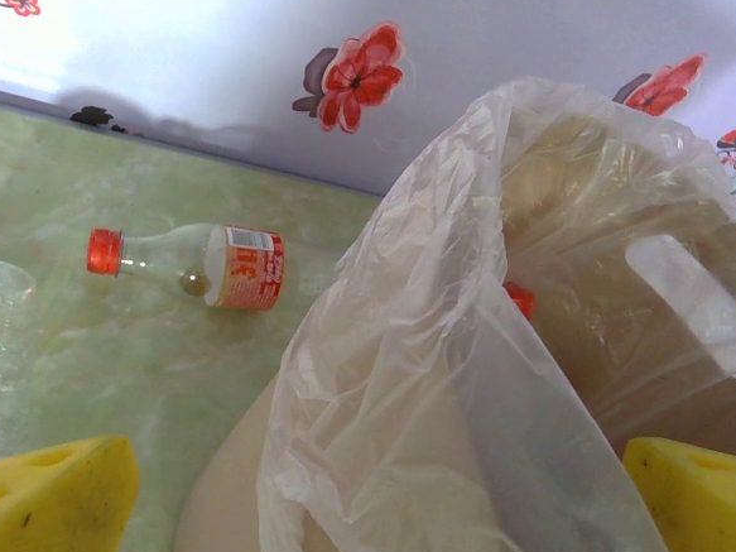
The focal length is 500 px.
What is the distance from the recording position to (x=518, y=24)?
438mm

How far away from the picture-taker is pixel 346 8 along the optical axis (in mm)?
397

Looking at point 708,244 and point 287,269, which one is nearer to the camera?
point 708,244

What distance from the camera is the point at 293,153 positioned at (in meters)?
0.515

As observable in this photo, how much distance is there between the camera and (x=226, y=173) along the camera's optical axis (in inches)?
18.40

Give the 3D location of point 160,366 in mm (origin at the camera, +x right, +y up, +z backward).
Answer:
(-144, -63, -344)

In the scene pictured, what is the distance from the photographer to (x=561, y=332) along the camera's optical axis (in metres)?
0.258

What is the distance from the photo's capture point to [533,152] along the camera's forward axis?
17.3 cm

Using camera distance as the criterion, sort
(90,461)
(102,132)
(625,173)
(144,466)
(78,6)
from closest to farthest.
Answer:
(90,461)
(625,173)
(144,466)
(78,6)
(102,132)

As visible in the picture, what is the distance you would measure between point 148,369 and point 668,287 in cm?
31.6

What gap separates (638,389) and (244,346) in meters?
0.269

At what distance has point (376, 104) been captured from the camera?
48.2 centimetres

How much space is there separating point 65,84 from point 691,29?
57.3 centimetres

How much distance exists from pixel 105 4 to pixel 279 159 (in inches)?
7.97

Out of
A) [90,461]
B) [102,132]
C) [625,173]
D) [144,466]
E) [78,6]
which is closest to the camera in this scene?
[90,461]

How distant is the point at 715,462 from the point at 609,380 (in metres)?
0.188

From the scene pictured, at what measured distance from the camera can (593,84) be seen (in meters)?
0.512

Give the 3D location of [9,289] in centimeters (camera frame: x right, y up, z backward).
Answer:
(-23.2, -0.9, -32.0)

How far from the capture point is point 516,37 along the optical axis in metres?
0.448

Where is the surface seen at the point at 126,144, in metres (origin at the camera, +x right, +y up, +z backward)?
(-0.209, 0.113, -0.428)

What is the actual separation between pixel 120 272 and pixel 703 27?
0.567 m

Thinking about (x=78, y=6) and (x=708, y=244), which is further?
(x=78, y=6)

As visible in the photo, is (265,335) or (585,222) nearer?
(585,222)
